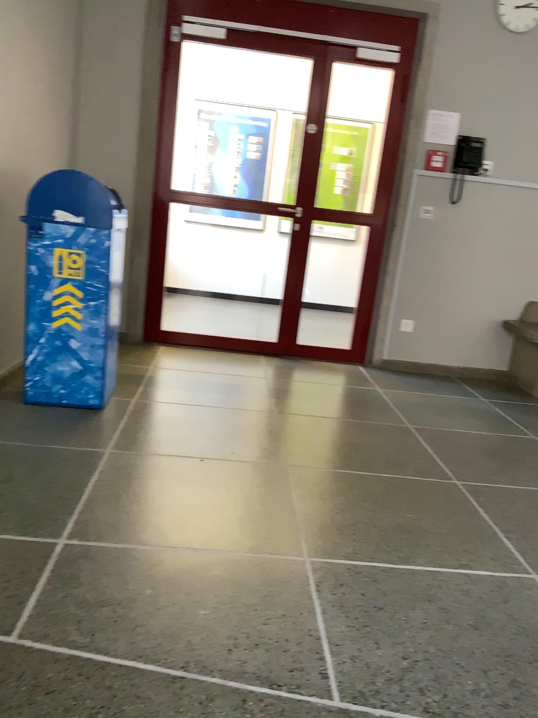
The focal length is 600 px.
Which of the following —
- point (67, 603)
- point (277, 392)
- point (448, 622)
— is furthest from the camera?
point (277, 392)

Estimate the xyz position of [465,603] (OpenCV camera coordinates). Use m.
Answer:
(0.55, 0.70, 1.67)

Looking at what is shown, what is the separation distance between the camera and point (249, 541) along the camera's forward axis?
186cm

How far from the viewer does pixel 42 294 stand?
2.72 meters

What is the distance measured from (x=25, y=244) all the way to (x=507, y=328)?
3.32 m

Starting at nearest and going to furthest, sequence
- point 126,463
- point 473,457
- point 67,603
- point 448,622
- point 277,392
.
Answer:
point 67,603
point 448,622
point 126,463
point 473,457
point 277,392

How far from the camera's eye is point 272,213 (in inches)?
166

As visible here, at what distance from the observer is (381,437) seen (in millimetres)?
2934

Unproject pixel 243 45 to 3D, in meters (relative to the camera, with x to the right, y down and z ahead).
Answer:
(-0.16, -2.03, 3.98)

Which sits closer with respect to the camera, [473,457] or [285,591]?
[285,591]

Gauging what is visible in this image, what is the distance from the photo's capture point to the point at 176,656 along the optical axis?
135 cm

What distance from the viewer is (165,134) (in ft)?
13.4

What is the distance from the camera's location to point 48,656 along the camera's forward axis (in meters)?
1.30

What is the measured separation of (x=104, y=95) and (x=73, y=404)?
225 cm

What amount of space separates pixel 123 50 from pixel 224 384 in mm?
2294

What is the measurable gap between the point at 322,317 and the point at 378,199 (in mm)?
1071

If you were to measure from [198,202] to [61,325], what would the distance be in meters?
1.81

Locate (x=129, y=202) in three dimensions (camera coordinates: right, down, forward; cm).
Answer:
(-95, -102, 409)

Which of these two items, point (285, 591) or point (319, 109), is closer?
point (285, 591)

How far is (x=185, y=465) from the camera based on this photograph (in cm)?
235

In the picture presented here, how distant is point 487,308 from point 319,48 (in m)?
2.18

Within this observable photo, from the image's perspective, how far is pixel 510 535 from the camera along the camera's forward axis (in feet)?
6.82

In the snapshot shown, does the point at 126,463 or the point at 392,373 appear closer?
the point at 126,463
